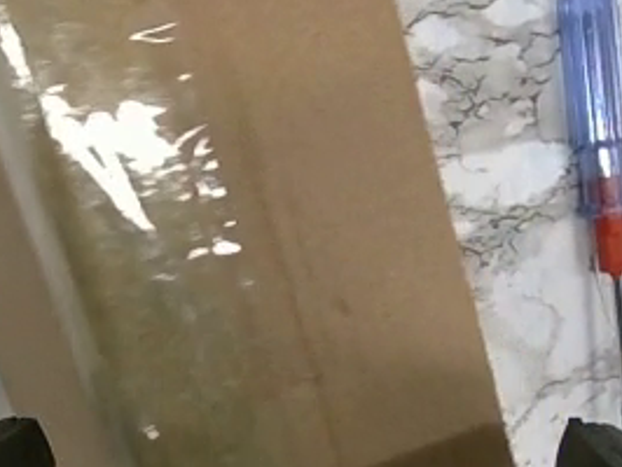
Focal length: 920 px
Which one is deeper in the image, the surface at [475, 171] or the surface at [391, 24]? -> The surface at [475, 171].
Tell me how far into the scene the surface at [394, 300] sits, measured from the camera. (in cm) -> 14.0 cm.
If you stretched a string from the surface at [164, 339] straight to the surface at [396, 225], how long would it be? (in cm) -> 4.0 cm.
How far into the scene is the surface at [281, 300], counting from the camera? (in cm) -> 13.1 cm.
how far away is the surface at [396, 225] from the camera in this shot
(in cm) -> 14.0 cm.
What depth does the camera see the surface at [43, 68] at? (in cm) -> 11.6 cm.
How far into the scene is the surface at [164, 339], counting from the camera? (in cm) -> 12.4 cm.
